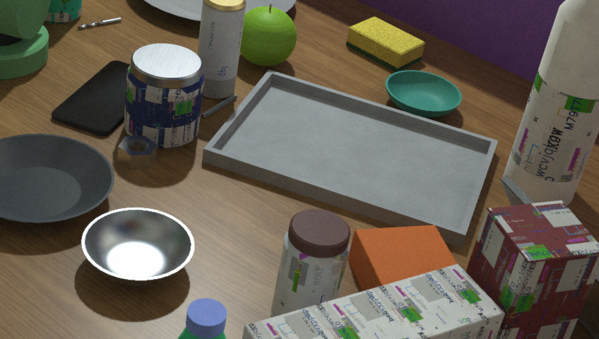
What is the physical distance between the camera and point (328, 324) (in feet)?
2.440

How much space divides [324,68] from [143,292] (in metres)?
0.529

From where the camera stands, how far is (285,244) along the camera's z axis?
2.989 ft

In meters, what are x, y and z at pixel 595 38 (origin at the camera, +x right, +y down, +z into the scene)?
(0.316, -0.140, 1.062)

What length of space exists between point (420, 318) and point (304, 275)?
16.6 centimetres

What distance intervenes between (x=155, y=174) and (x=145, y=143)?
4.2cm

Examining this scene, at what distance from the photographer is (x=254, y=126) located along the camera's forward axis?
4.053 ft

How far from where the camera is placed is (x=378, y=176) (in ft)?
3.900

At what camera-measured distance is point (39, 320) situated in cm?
92.0

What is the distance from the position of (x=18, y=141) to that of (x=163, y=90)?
0.559 feet

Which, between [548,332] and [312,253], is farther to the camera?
[312,253]

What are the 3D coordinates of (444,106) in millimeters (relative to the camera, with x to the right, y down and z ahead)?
(196, -85, 1341)

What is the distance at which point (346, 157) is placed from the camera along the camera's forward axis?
3.974ft

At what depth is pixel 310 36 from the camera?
146.1 centimetres

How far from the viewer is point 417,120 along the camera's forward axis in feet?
4.206

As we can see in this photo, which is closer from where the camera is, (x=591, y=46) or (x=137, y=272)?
(x=137, y=272)

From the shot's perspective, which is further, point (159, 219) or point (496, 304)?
point (159, 219)
